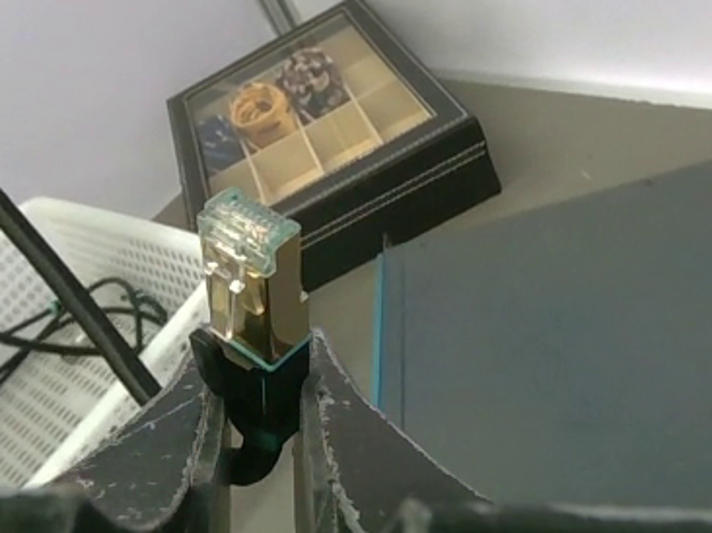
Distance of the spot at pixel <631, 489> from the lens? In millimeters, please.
375
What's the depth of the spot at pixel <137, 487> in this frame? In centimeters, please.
7.5
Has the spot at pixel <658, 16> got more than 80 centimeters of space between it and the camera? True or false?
False.
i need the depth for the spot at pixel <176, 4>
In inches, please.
33.8
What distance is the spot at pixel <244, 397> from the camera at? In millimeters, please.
104
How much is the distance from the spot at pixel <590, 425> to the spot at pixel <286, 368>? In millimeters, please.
327
